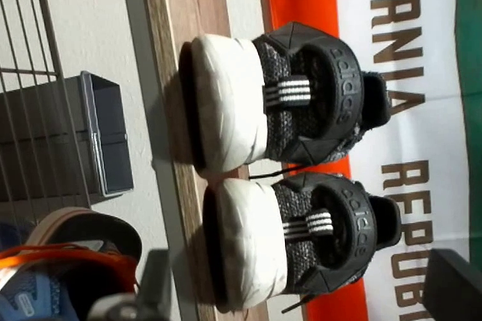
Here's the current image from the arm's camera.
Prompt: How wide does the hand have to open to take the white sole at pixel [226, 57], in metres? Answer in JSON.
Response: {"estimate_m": 0.036}

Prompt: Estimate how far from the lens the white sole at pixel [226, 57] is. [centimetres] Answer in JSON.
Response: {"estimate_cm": 25.7}

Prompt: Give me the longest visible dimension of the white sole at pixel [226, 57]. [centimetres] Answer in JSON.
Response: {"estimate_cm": 7.4}

